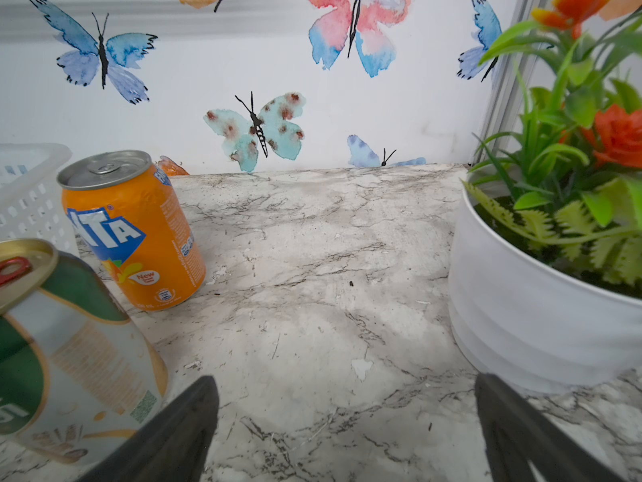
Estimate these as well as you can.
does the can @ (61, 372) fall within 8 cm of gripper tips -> No.
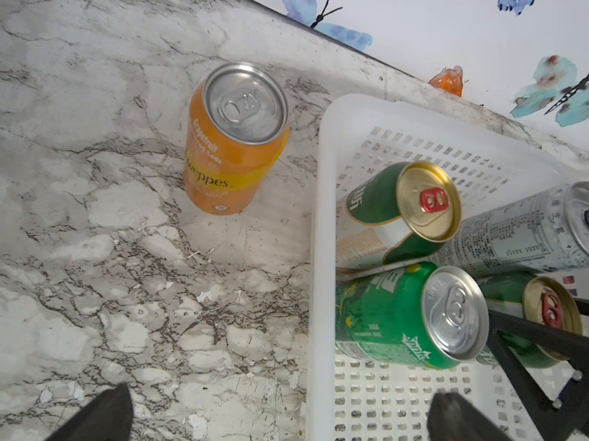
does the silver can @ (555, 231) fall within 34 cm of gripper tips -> Yes.
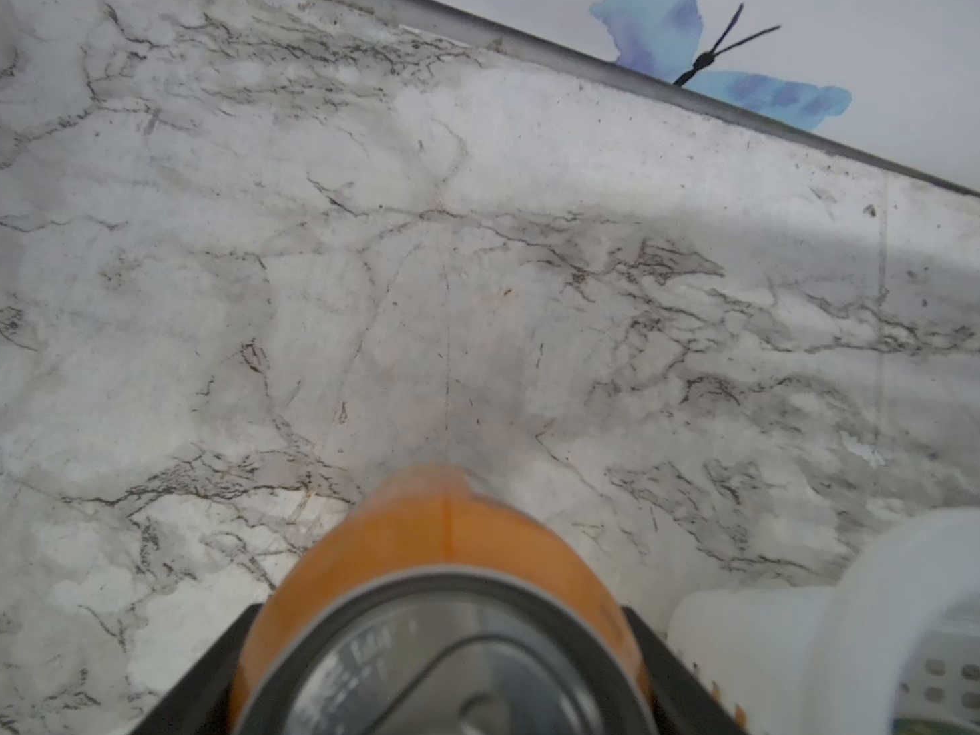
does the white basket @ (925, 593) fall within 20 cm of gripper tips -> Yes.
